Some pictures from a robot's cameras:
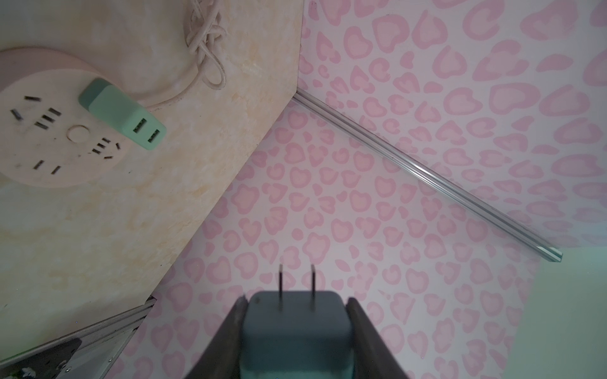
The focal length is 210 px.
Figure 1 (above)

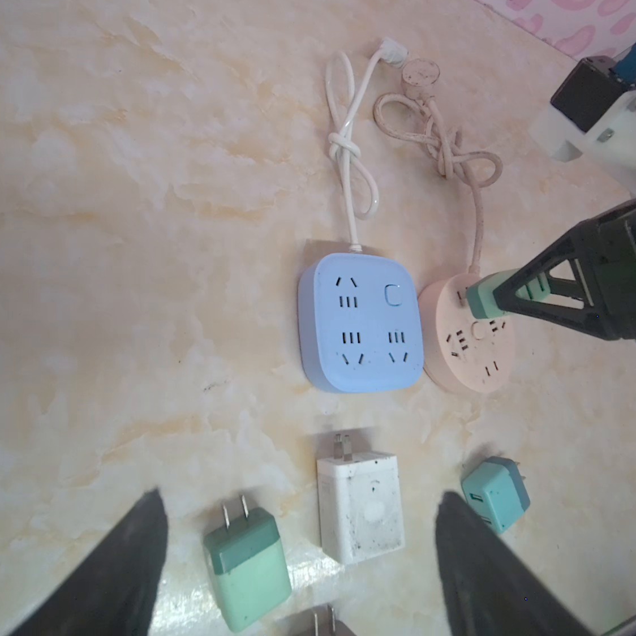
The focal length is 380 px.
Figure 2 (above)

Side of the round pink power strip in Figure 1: left.
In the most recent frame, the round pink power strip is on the right.
